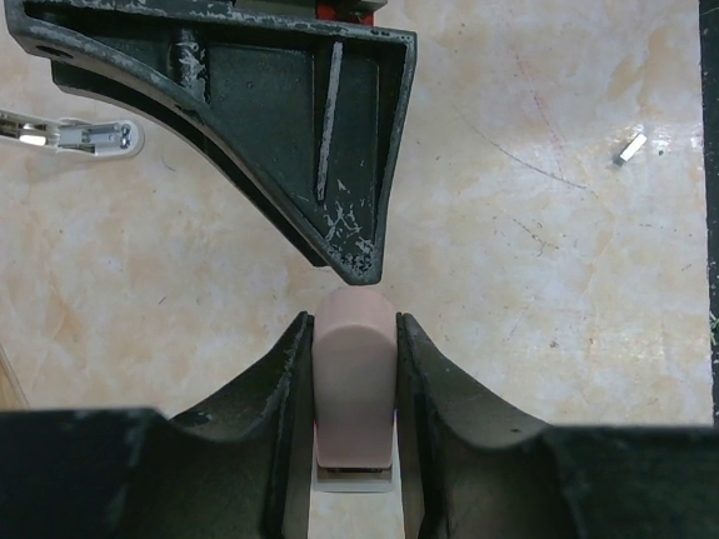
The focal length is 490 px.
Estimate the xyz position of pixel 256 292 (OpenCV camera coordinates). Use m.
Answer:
(-0.073, 0.016, 0.346)

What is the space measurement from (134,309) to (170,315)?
32 millimetres

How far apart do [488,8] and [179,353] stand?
32.2cm

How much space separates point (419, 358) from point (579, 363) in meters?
0.227

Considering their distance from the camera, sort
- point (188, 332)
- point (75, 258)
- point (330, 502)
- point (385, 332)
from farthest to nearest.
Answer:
point (75, 258) → point (188, 332) → point (330, 502) → point (385, 332)

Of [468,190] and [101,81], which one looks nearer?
[101,81]

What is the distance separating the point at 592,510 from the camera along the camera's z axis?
1.21 inches

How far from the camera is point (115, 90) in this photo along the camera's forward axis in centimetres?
16.1

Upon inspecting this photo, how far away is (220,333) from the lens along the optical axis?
351mm

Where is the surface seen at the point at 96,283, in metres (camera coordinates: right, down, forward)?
(-0.205, 0.011, 0.378)

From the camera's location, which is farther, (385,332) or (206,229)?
(206,229)

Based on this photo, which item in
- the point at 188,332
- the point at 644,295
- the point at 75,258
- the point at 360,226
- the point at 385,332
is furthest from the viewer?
the point at 75,258

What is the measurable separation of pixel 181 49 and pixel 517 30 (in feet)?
0.870

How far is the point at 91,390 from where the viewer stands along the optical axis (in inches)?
14.66

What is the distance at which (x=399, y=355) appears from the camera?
116 millimetres

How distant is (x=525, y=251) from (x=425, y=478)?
0.255 meters

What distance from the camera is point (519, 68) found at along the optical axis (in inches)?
12.35

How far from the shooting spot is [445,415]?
2.91 inches

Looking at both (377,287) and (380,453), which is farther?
(377,287)

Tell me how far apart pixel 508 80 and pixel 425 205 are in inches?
3.80

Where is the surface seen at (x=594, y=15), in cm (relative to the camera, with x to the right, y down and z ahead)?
(14.8, -16.0, 30.5)

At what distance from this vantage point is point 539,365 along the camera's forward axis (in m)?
0.300

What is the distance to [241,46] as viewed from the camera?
5.18 inches
